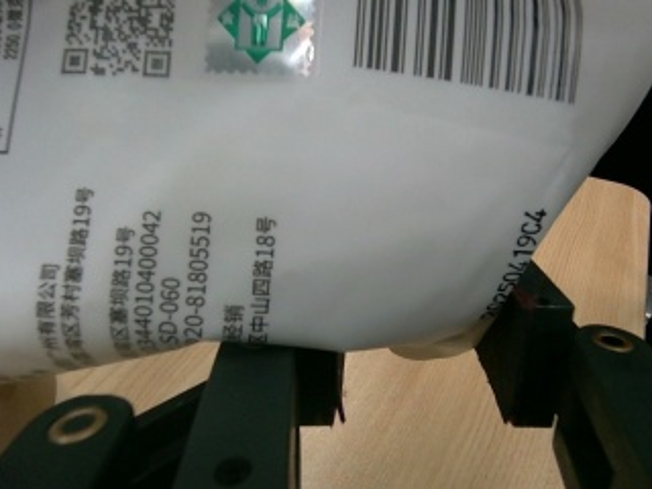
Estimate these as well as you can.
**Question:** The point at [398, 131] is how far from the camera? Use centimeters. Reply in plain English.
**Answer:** The depth is 6.1 centimeters.

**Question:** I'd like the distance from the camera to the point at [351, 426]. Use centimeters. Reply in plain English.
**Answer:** The camera is 18.1 centimeters from the point at [351, 426].

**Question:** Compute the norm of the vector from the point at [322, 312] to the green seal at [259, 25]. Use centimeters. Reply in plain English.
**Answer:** Just about 4.1 centimeters.

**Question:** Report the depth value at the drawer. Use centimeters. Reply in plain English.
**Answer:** I can't see the drawer here.

